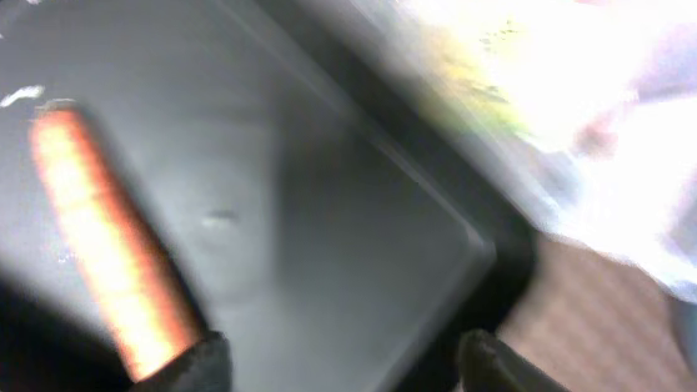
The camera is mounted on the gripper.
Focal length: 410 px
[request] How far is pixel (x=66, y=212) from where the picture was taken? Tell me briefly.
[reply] 17.4 centimeters from the camera.
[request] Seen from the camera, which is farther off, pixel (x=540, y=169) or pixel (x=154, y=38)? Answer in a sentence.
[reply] I think pixel (x=540, y=169).
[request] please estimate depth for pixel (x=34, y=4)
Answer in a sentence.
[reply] It's 16.9 centimeters away.
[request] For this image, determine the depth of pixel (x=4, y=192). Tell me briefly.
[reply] 16.8 centimeters, roughly.
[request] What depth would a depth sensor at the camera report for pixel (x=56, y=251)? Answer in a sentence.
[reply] That's 17.4 centimeters.
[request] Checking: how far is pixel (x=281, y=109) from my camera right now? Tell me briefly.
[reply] Looks like 19.8 centimeters.
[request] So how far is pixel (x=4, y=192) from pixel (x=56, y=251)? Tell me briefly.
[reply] ~3.2 centimeters
